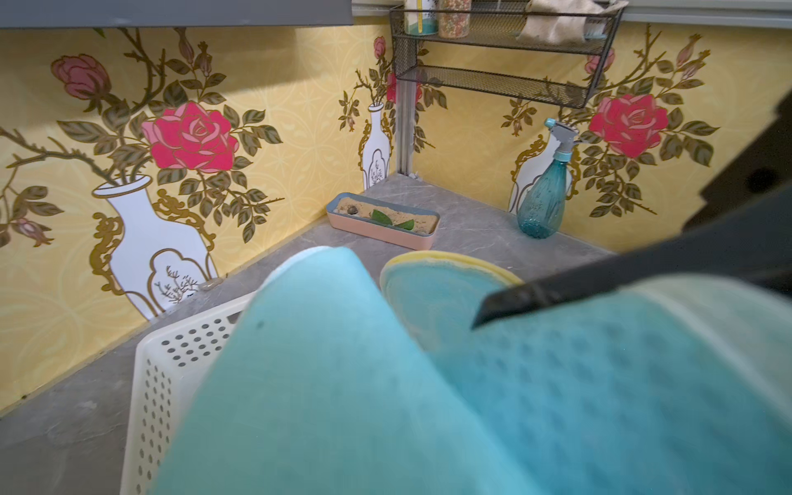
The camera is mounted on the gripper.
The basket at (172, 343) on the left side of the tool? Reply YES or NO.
YES

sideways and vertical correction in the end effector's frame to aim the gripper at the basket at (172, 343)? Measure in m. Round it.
Left: 0.30 metres; down: 0.19 metres

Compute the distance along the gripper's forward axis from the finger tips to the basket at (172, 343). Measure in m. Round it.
Roughly 0.20 metres

